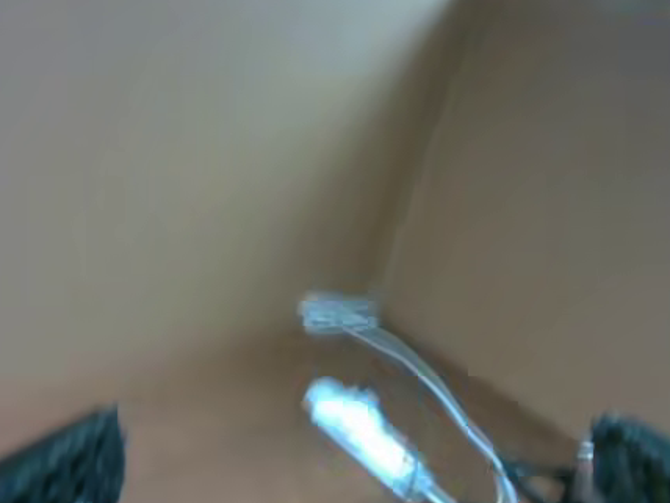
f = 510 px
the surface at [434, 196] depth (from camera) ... 1.08 m
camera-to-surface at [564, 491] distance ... 0.48 m
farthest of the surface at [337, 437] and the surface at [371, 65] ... The surface at [371, 65]
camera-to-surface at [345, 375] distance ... 0.92 m
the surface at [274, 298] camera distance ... 0.95 m
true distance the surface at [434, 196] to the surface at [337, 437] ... 0.56 m
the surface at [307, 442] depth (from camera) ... 0.73 m
